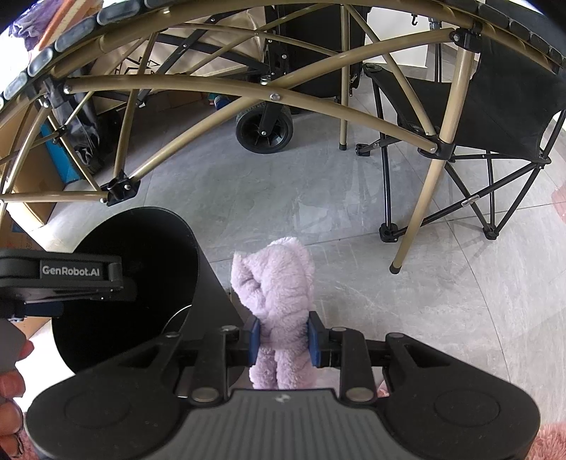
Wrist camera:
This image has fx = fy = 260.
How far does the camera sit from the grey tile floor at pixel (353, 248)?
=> 56.1 centimeters
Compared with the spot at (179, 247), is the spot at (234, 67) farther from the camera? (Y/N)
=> Y
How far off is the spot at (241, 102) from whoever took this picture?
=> 21.2 centimeters
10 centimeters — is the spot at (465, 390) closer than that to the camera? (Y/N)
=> Y
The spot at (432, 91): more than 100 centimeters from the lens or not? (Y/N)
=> N
